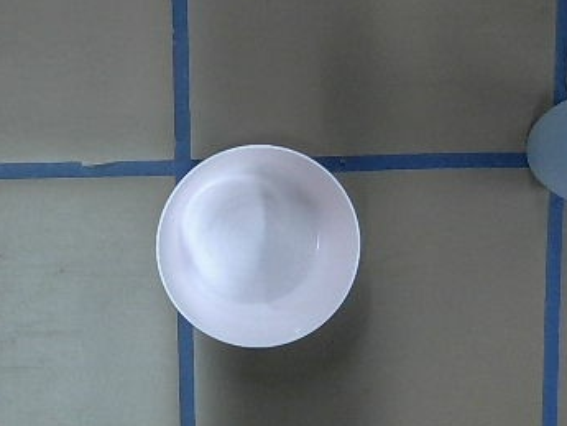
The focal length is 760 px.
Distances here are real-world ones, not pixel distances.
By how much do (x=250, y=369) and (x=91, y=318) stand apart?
10.9 cm

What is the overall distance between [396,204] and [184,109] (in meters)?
0.148

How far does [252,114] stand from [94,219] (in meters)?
0.120

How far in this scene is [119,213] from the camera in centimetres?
47.6

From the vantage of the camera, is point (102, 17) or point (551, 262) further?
point (551, 262)

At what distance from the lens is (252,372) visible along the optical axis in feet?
1.624

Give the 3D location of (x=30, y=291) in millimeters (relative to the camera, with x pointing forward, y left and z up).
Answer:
(474, 162, -51)

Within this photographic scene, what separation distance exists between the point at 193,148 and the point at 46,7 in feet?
0.411

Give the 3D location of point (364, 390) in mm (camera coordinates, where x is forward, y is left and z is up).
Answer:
(504, -52, -116)

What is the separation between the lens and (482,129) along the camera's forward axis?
1.630 feet

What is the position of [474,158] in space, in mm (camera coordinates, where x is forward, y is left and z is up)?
(498, -120, 34)

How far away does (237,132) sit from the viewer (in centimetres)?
48.0

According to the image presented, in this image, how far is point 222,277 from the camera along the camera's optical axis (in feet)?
1.596

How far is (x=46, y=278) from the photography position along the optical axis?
475mm

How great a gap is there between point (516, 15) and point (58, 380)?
37.2cm

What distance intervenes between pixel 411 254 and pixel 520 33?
0.503ft

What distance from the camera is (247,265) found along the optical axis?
487 millimetres

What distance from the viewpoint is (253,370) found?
495 millimetres

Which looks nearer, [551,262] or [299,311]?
[299,311]

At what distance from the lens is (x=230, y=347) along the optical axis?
0.492 metres
